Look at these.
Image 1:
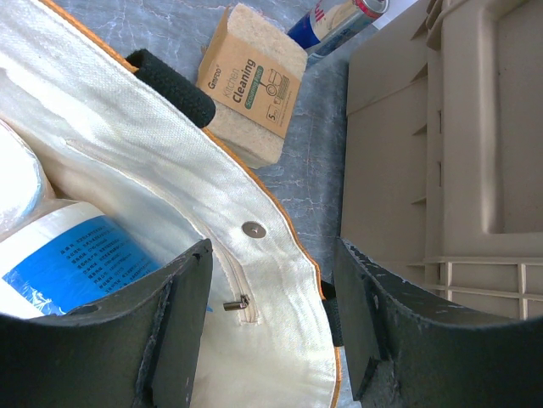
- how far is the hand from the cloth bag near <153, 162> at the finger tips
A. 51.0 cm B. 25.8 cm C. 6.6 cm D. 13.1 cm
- C
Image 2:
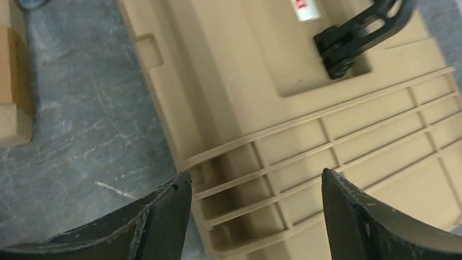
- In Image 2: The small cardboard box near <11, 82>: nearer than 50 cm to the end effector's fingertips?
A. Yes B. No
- A
